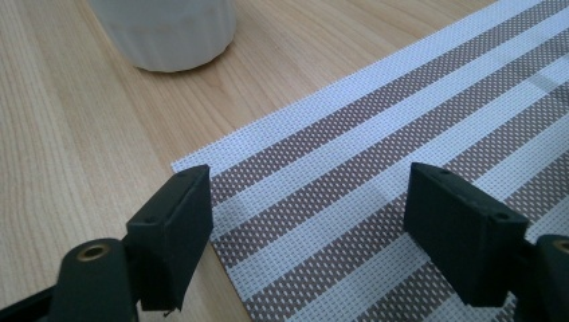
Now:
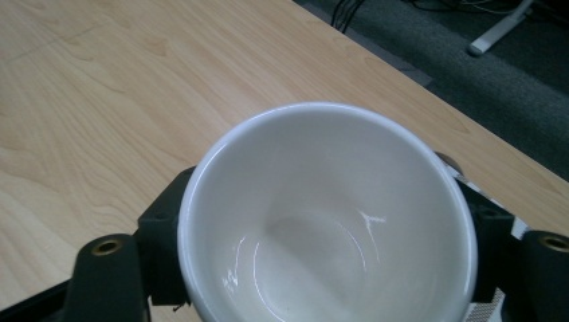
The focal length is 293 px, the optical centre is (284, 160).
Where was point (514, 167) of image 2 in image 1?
out of view
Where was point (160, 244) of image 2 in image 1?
on the gripper
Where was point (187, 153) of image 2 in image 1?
out of view
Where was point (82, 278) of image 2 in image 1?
on the gripper
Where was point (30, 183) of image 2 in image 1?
out of view
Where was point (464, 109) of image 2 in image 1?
out of view
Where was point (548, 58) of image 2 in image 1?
out of view
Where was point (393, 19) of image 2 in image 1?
out of view
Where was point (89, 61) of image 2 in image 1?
out of view
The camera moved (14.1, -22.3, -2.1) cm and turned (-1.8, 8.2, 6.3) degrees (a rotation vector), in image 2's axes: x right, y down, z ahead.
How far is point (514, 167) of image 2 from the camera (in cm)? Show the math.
Same point in image 1: out of view, so can't triangulate
Estimated depth: about 28.2 cm
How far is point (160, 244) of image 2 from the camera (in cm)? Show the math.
Same point in image 1: it moves with the camera, so can't triangulate
Estimated depth: about 6.9 cm
